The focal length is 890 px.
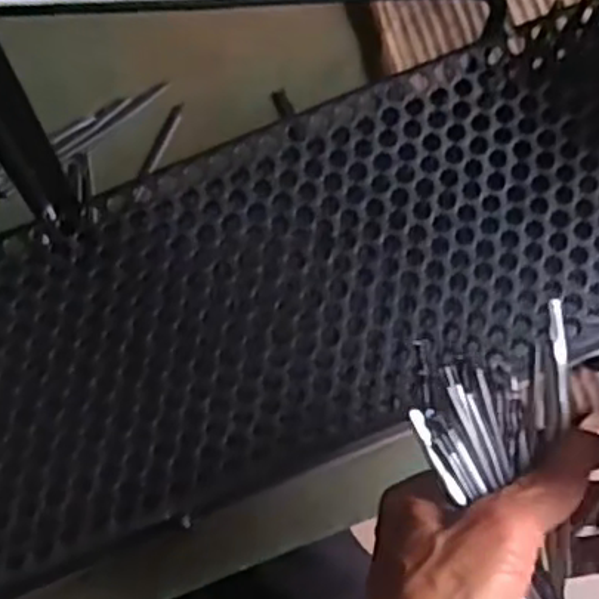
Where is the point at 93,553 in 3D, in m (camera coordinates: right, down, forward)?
(-0.084, 0.103, 0.347)

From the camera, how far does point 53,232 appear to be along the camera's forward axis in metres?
0.379

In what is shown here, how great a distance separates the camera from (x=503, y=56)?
1.343ft

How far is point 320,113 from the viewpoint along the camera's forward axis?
39.9cm

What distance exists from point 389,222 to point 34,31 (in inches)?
9.39

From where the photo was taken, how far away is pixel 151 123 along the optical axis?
19.25 inches

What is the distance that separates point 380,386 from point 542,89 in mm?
152

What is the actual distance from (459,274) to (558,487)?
10.4cm

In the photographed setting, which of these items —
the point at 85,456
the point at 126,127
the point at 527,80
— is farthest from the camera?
the point at 126,127

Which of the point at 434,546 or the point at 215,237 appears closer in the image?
the point at 434,546

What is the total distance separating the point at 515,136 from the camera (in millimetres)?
402

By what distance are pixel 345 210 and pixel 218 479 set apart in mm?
127

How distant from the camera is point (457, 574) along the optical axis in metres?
0.278

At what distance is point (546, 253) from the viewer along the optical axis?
38.7cm

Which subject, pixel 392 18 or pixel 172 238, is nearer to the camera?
pixel 172 238

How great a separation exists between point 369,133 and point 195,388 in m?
0.134

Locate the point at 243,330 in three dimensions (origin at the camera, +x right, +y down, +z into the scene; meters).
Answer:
(-0.024, 0.014, 0.374)

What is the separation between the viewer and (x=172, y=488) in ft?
1.164

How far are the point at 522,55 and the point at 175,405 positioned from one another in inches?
8.54

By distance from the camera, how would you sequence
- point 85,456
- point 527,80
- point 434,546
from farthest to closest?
point 527,80, point 85,456, point 434,546

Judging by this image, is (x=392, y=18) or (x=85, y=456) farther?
(x=392, y=18)

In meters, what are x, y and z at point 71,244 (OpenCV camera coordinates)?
(-0.098, -0.023, 0.378)

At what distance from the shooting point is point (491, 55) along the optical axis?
409mm
